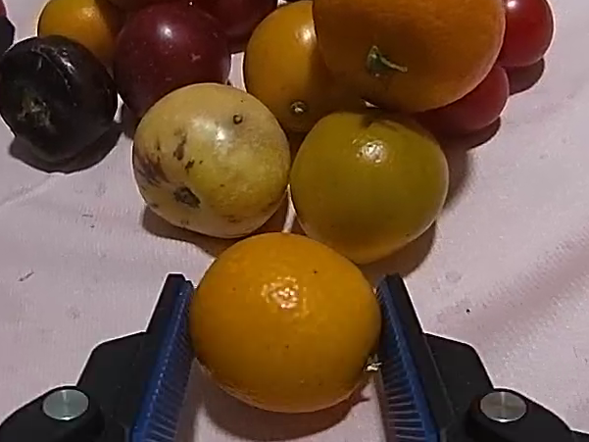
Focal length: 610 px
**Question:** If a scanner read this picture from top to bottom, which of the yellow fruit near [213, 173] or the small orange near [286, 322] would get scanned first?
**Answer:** the yellow fruit

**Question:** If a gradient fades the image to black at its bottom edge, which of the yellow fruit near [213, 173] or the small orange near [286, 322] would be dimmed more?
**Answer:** the small orange

